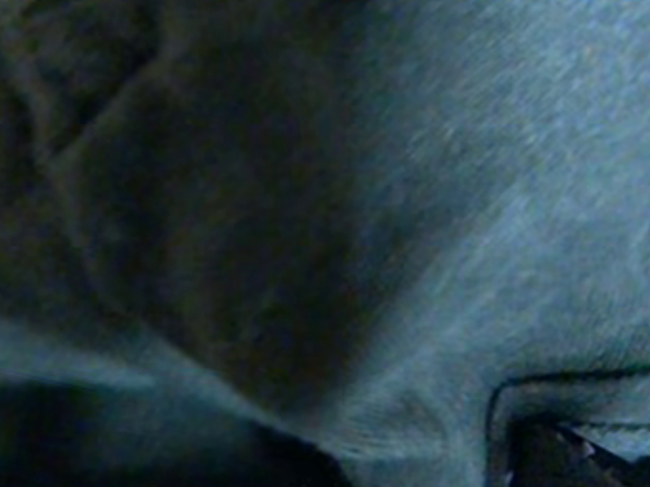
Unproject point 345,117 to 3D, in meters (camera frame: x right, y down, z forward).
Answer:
(0.002, -0.016, 0.080)

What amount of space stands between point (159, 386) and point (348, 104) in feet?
0.178

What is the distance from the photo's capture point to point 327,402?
0.091 m

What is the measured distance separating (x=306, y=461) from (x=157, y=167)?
5.7 cm

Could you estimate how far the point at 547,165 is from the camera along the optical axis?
0.274 feet

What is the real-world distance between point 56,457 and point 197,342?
3.6 centimetres

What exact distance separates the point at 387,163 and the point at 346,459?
0.166ft

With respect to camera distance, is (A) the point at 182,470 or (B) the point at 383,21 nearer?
(B) the point at 383,21

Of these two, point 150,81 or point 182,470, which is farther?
point 182,470

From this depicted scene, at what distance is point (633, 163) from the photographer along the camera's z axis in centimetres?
8.7

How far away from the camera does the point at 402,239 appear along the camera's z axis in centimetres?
8.3

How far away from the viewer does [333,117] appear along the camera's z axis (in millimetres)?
80

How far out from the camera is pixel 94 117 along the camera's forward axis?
3.29 inches

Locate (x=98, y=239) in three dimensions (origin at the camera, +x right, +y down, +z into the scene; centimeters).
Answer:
(-3.4, -0.1, 8.8)

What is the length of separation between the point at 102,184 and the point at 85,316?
0.021 m

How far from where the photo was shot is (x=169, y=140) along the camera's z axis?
0.084 meters

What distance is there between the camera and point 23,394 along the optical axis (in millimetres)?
97

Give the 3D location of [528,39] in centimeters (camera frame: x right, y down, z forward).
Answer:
(2.4, -2.5, 7.8)

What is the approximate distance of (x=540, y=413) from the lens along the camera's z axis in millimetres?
101

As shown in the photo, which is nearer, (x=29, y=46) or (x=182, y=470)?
(x=29, y=46)

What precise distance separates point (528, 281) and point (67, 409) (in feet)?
0.244
